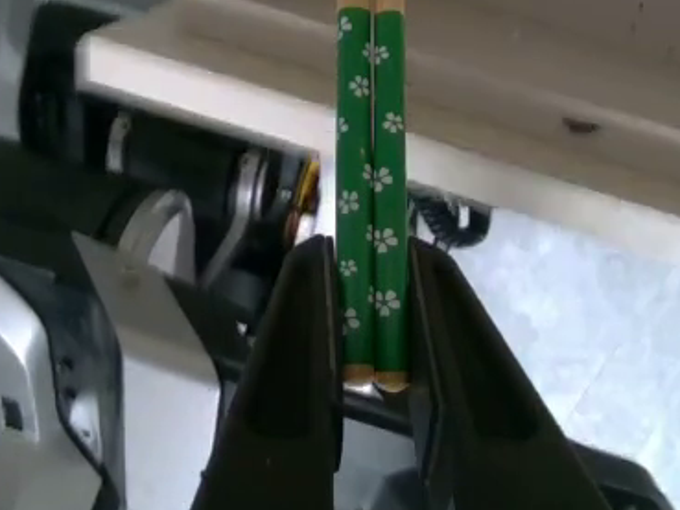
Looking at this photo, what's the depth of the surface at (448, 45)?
26.6 cm
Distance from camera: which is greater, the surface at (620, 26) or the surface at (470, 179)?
the surface at (620, 26)
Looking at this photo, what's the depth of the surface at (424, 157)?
21.7 cm
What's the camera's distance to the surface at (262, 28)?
24.4 cm
